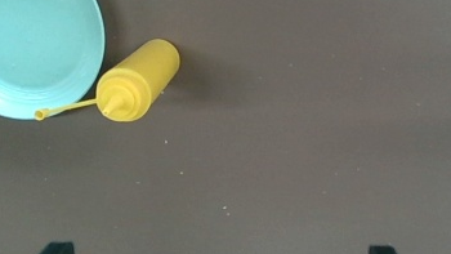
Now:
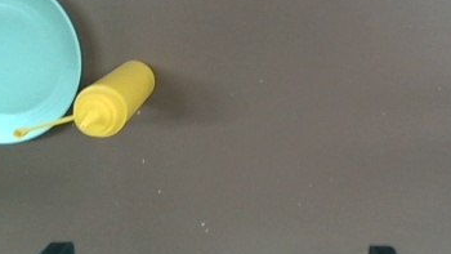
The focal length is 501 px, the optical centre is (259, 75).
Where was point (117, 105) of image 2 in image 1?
[141, 89]
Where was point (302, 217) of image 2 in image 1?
[326, 205]
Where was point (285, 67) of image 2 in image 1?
[316, 51]
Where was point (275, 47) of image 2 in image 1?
[306, 29]
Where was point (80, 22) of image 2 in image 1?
out of view
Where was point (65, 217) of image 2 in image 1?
[86, 193]
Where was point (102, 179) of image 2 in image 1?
[124, 158]
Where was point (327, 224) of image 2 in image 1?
[352, 214]
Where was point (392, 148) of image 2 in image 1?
[424, 140]
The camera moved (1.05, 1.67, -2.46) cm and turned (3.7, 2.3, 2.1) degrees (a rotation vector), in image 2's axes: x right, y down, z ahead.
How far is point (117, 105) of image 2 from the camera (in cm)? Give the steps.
Match in image 1: (141, 89)
Lens distortion: small
With the camera's turn undone = (141, 89) rotated by (-3.7, -2.3, -2.1) degrees = (120, 127)
Disparity in y = 127 − 105 = 22 px
Pixels from centre = 127 − 75 = 52 px
Depth = (focal length × move down − pixels from centre × move ahead) ÷ disparity = (501 × 1.67 − 52 × (-2.46)) ÷ 22 = (836.67 − (-127.92)) ÷ 22 = 964.59 ÷ 22 = 43.8 cm
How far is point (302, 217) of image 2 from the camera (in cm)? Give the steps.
Match in image 1: (326, 205)
Lens distortion: small
With the camera's turn undone = (326, 205) rotated by (-3.7, -2.3, -2.1) degrees = (312, 237)
Disparity in y = 237 − 217 = 20 px
Pixels from centre = 237 − 75 = 162 px
Depth = (focal length × move down − pixels from centre × move ahead) ÷ disparity = (501 × 1.67 − 162 × (-2.46)) ÷ 20 = (836.67 − (-398.52)) ÷ 20 = 1235.19 ÷ 20 = 61.8 cm
